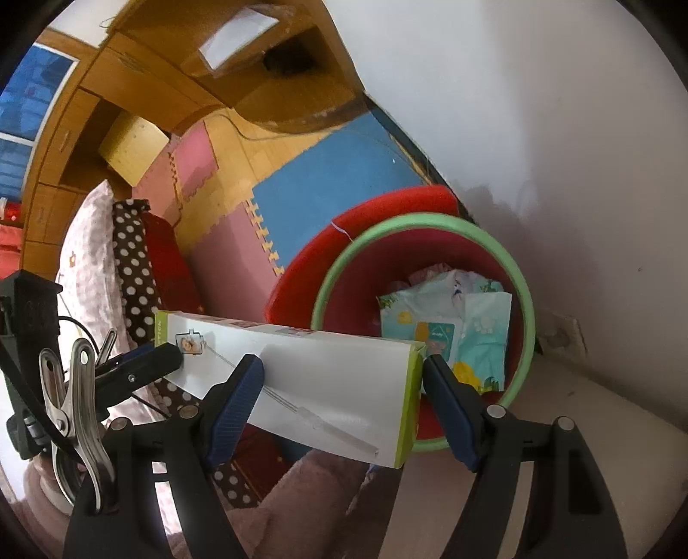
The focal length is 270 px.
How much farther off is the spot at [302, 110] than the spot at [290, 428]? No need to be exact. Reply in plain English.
by 640mm
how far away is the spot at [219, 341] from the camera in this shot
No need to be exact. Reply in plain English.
The depth is 128mm.
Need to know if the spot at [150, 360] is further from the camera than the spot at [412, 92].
No.
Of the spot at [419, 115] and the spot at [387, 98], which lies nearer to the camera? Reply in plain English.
Going with the spot at [419, 115].
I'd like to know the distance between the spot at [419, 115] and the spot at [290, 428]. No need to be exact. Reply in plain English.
Best guess: 576mm.
